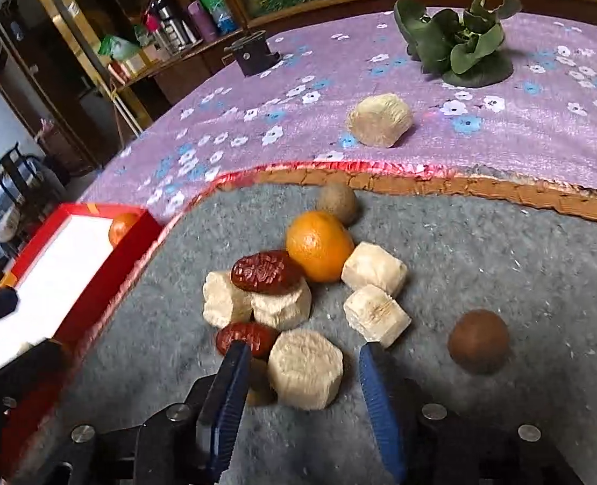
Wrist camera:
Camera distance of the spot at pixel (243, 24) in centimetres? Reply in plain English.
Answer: In camera coordinates, the spot at pixel (243, 24) has a depth of 126.9 cm.
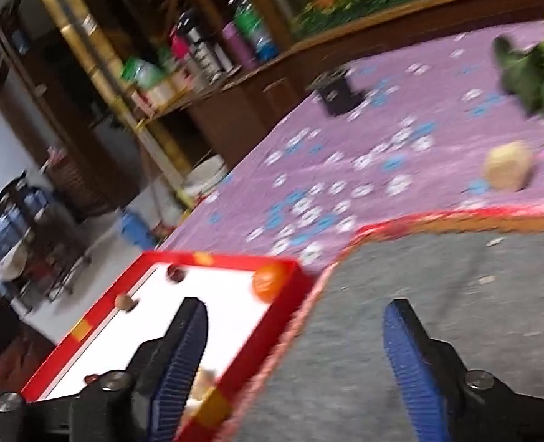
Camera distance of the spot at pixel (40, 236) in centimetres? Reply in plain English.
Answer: In camera coordinates, the spot at pixel (40, 236) has a depth of 282.7 cm.
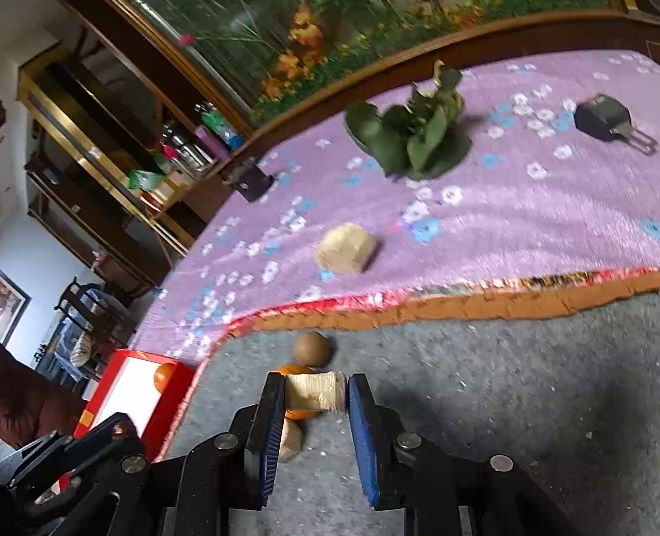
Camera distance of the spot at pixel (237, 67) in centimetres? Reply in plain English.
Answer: In camera coordinates, the spot at pixel (237, 67) has a depth of 123.1 cm.
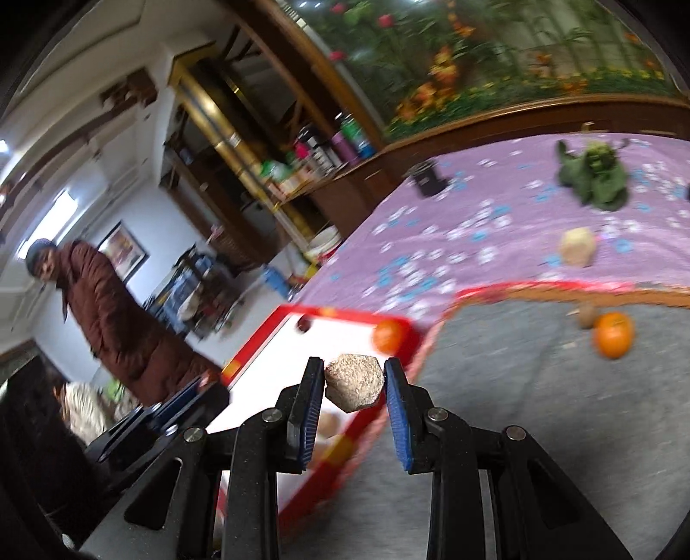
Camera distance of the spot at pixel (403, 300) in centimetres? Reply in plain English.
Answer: In camera coordinates, the spot at pixel (403, 300) has a depth of 31.3 cm.
